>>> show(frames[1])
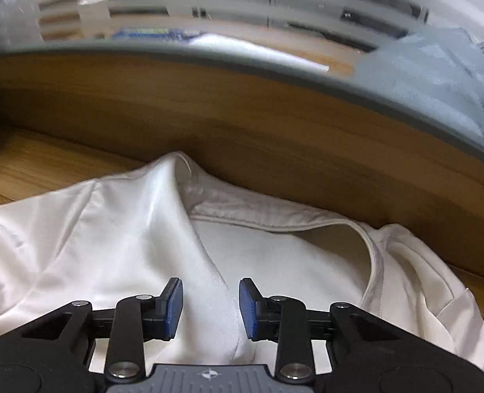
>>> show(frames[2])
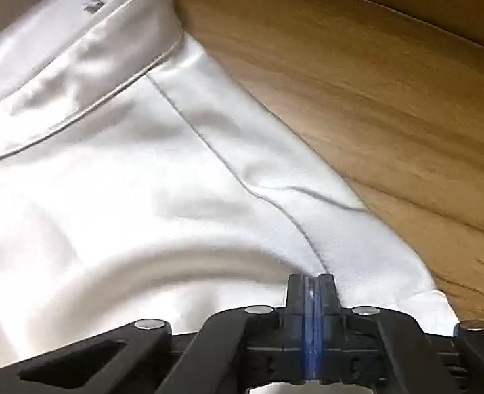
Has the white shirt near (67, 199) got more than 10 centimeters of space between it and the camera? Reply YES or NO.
YES.
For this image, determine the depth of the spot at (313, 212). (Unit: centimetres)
18.0
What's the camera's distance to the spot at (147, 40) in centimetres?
20.8
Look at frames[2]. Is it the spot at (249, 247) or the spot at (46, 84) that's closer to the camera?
spot at (249, 247)
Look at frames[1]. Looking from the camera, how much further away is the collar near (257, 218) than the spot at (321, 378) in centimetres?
21.7
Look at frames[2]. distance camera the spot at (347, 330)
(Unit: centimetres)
10.0
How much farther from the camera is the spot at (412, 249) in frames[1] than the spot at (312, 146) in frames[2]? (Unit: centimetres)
4.0
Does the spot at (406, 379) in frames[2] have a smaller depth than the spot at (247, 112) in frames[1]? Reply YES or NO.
YES.
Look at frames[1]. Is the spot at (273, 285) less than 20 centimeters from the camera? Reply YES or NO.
NO.
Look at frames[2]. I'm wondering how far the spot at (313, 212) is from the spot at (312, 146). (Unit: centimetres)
2.8
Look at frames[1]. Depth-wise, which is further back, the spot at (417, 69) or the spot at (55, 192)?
spot at (55, 192)
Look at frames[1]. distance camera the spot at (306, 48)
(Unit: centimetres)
20.8
